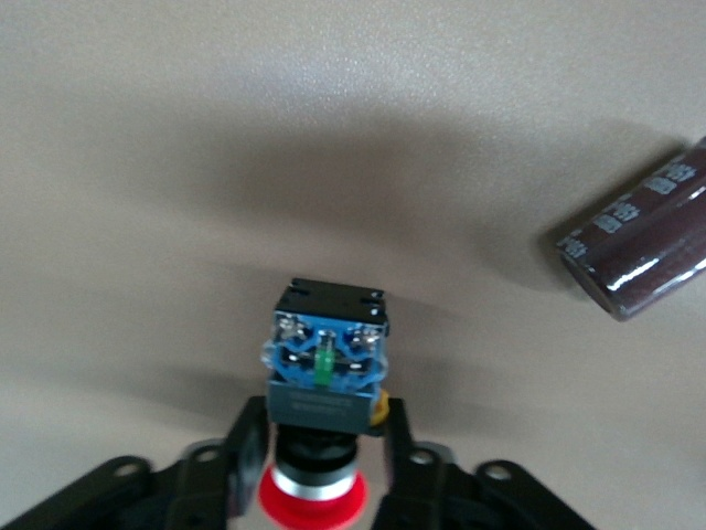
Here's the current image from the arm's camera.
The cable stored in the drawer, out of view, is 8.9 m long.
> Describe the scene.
A black two-fingered gripper holds a push-button switch with a red cap, a silver ring and a blue see-through housing. A shiny dark brown cylinder with pale printed markings lies on the right, partly out of frame. The surface behind them is plain and beige-grey, with soft shadows.
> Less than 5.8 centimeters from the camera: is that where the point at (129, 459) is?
No
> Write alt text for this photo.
A black gripper holds a red-capped push-button switch over a plain pale surface, with a brown cylinder nearby.
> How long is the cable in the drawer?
The cable in the drawer is 8.9 m long.
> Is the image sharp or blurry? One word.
Blurry
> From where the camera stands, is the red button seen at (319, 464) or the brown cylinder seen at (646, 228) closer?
The brown cylinder
